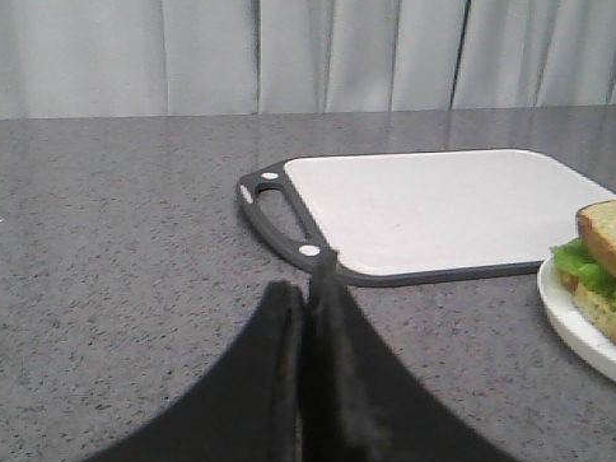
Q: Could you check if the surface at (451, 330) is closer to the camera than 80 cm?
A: Yes.
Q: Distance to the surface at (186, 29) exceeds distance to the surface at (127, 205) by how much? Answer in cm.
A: Approx. 19.1 cm.
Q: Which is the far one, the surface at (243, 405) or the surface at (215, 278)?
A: The surface at (215, 278).
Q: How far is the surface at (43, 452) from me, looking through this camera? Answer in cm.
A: Approx. 29.8 cm.
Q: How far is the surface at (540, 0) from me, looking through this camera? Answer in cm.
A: Approx. 83.9 cm.
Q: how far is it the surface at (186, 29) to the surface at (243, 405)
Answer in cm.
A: Approx. 71.3 cm.
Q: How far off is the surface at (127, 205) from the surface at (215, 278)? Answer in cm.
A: Approx. 14.4 cm.
